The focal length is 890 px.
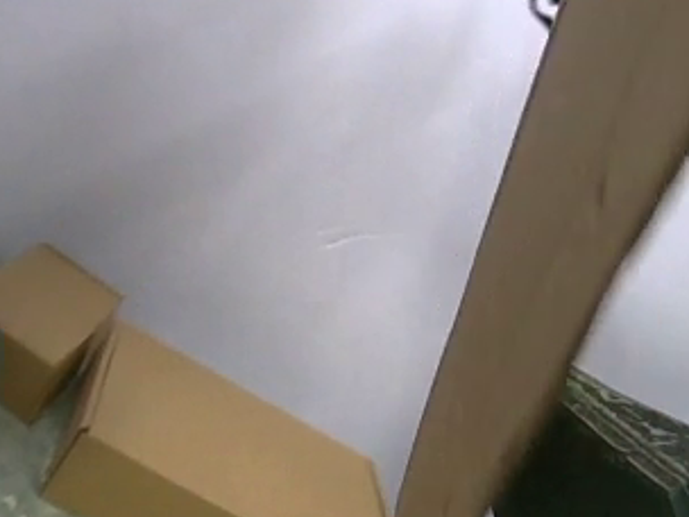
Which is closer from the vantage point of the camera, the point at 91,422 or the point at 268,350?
the point at 91,422

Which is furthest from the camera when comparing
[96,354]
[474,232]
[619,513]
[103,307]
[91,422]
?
[474,232]

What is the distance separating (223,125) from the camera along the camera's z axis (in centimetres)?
82.3

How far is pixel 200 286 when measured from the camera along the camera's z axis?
853 millimetres

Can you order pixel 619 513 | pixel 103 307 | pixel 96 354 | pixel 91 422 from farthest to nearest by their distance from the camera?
pixel 103 307 > pixel 96 354 > pixel 91 422 > pixel 619 513

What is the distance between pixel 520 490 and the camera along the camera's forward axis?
129 mm

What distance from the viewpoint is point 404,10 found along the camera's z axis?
790 millimetres

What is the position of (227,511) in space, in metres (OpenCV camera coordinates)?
(-0.078, 0.168, 0.592)

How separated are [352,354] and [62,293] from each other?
280 mm

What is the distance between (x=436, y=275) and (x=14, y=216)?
16.47 inches

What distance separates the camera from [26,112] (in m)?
0.842

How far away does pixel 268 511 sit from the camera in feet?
2.036

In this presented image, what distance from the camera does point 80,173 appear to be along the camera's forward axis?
846 mm

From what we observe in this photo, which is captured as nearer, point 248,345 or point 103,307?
point 103,307

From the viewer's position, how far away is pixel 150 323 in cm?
86.4

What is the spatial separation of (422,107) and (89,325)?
349 mm

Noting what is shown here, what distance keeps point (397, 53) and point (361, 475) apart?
0.368 meters

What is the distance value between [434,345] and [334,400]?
109 millimetres

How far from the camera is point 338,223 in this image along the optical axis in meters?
0.829

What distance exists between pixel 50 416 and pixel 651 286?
525 mm

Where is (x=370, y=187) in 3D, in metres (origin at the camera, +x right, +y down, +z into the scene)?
(0.022, -0.066, 0.821)

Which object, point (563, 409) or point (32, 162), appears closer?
point (563, 409)

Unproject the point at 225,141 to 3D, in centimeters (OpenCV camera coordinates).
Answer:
(-11.2, -11.0, 82.6)
